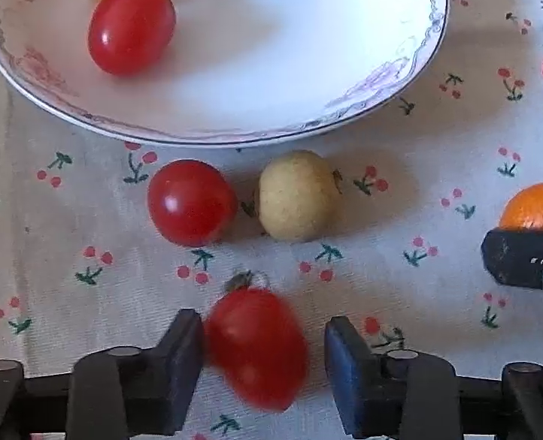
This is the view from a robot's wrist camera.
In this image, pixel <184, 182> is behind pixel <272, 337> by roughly 2.5cm.
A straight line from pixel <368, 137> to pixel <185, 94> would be 7.1cm long.
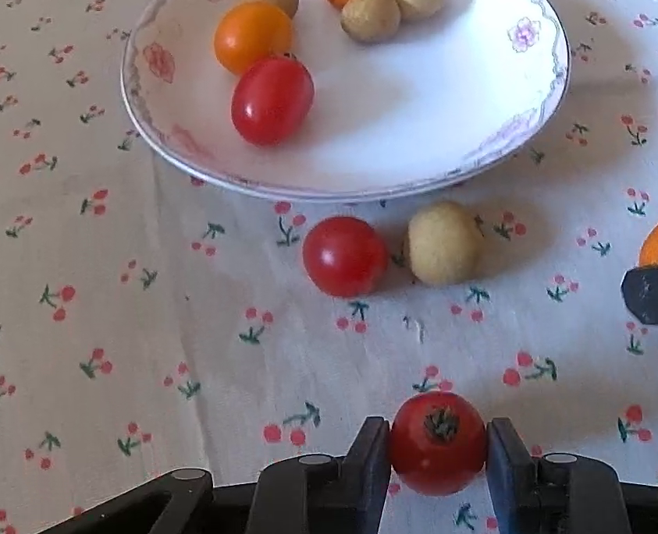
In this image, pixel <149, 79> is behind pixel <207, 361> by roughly 3.1cm.
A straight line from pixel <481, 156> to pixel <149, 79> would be 13.8cm long.
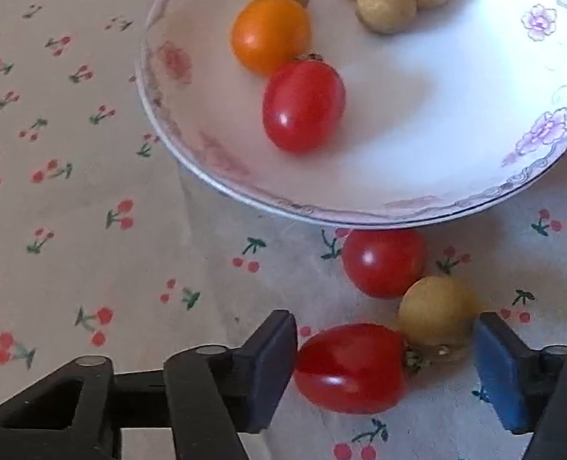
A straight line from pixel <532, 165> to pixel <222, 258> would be 11.6cm long.
